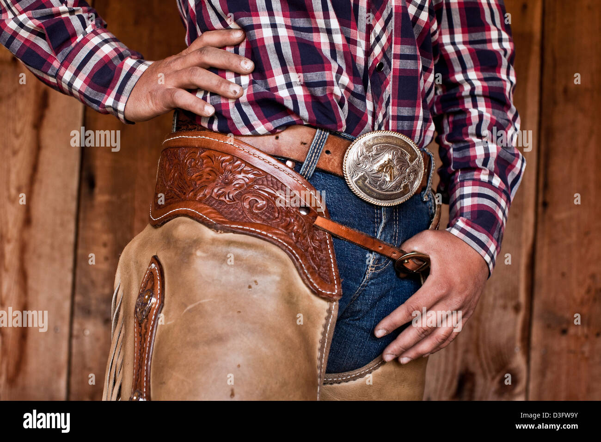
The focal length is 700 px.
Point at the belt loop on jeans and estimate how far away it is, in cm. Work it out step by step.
Location: (314, 153)
Edges: (304, 177), (323, 130)
Size in the image = sqrt((323 - 304)^2 + (177 - 130)^2) = 51 px
Actual size ≈ 6.3 cm
Depth = focal length * actual size / size in the image = 700 * 6.3 / 51 = 86.5 cm
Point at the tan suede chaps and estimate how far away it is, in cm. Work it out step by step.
Location: (232, 291)
Edges: (158, 171), (309, 399)
Size in the image = sqrt((309 - 158)^2 + (399 - 171)^2) = 273 px
Actual size ≈ 32.1 cm
Depth = focal length * actual size / size in the image = 700 * 32.1 / 273 = 82.3 cm
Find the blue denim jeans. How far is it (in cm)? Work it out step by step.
Location: (368, 269)
Edges: (330, 135), (361, 366)
Size in the image = sqrt((361 - 330)^2 + (366 - 135)^2) = 233 px
Actual size ≈ 30.9 cm
Depth = focal length * actual size / size in the image = 700 * 30.9 / 233 = 92.8 cm
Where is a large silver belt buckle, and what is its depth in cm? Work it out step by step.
Location: (383, 168)
Edges: (344, 159), (423, 175)
Size in the image = sqrt((423 - 344)^2 + (175 - 159)^2) = 81 px
Actual size ≈ 10.5 cm
Depth = focal length * actual size / size in the image = 700 * 10.5 / 81 = 90.7 cm
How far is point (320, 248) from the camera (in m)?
0.86
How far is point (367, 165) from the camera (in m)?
0.90
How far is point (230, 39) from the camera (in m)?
0.88
